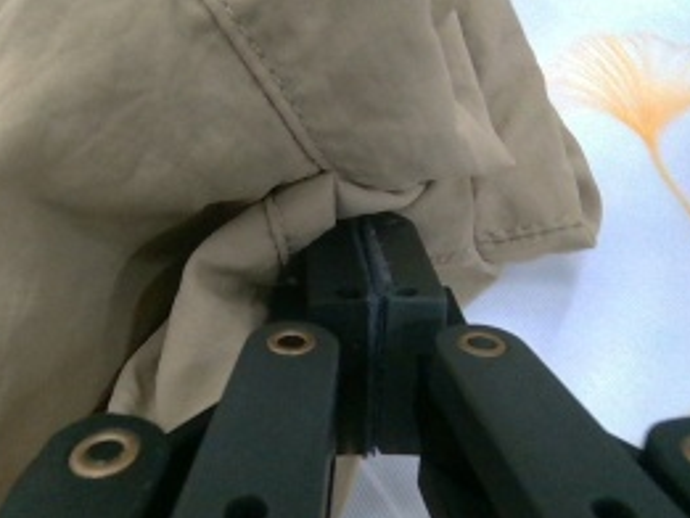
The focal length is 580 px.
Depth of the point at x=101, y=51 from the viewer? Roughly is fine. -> 8 cm.
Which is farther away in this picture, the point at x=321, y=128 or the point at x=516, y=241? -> The point at x=516, y=241.
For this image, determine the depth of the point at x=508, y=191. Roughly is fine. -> 12 cm.
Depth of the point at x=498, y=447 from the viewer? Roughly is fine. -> 6 cm.
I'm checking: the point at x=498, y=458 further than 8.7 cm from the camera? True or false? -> False.
